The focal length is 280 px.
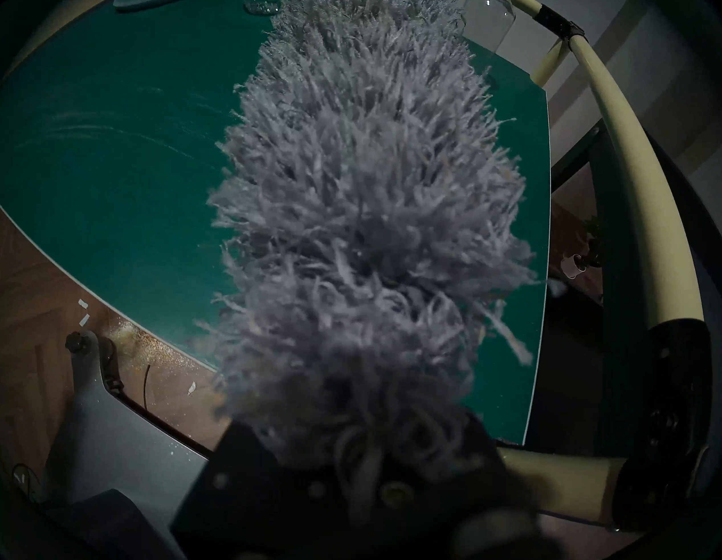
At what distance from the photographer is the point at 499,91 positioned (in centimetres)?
33.8

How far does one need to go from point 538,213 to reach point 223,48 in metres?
0.357

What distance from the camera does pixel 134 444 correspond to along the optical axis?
59.3cm

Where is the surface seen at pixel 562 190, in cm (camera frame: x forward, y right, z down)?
(148.9, 118.1, -52.6)

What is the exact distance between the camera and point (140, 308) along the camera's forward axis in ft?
0.449

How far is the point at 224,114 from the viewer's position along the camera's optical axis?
8.03 inches

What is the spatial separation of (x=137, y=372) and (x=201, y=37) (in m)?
0.892

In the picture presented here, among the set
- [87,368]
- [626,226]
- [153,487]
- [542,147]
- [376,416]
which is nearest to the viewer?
[376,416]

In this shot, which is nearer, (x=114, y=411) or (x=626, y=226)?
(x=626, y=226)

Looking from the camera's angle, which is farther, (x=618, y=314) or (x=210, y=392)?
(x=210, y=392)

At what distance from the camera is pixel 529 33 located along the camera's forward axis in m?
0.846

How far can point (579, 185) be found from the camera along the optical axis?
1425 mm

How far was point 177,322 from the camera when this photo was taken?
5.50 inches

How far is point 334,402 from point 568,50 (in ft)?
1.853

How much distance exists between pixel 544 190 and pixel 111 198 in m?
0.375

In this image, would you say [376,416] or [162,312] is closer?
[376,416]

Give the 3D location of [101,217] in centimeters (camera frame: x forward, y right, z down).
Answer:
(14.8, -16.5, -4.0)

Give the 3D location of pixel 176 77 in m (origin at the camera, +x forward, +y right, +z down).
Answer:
(0.210, -0.168, -0.184)

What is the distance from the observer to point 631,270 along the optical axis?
0.145 m

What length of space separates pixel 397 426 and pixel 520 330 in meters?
0.170

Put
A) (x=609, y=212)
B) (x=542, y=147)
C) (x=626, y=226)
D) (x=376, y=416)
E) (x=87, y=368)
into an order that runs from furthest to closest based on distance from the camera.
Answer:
(x=87, y=368) → (x=542, y=147) → (x=609, y=212) → (x=626, y=226) → (x=376, y=416)

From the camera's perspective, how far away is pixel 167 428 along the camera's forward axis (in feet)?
2.315

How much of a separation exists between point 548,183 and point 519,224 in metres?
0.092
